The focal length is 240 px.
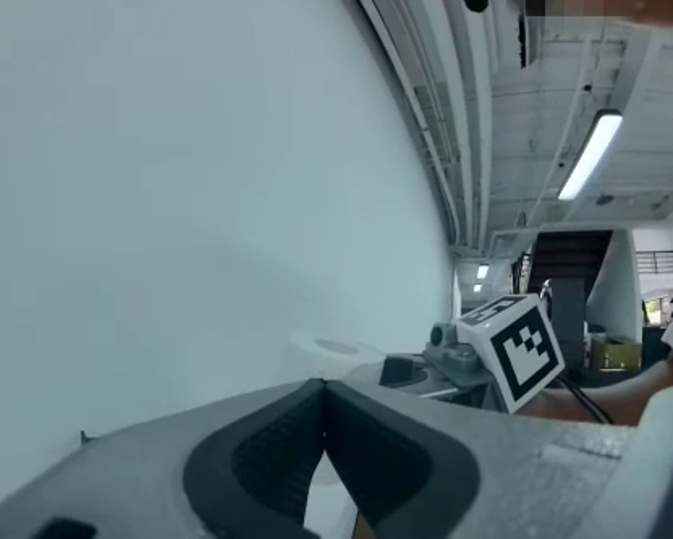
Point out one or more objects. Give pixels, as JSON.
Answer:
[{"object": "roll", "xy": [337, 350]}]

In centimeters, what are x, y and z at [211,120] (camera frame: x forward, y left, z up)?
(29.9, 18.3, 22.0)

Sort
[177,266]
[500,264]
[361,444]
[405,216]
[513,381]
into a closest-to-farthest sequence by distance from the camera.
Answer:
[361,444] → [513,381] → [177,266] → [405,216] → [500,264]

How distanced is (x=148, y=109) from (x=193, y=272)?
0.219 meters

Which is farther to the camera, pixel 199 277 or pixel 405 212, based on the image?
pixel 405 212

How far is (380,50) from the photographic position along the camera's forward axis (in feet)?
3.309

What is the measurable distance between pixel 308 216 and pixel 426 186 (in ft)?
5.336

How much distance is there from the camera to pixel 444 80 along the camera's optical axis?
1.100 metres

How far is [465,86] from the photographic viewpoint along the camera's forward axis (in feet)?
4.159

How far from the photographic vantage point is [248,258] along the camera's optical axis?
1.217 ft

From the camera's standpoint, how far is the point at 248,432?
0.065m

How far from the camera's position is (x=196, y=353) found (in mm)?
287

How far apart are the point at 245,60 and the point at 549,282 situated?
3961 millimetres

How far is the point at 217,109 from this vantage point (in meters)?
0.306

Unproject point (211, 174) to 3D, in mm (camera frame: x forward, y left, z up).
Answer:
(308, 177, 136)

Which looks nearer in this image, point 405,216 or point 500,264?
point 405,216

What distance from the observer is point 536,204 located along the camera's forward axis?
7.301 ft

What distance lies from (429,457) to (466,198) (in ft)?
8.207
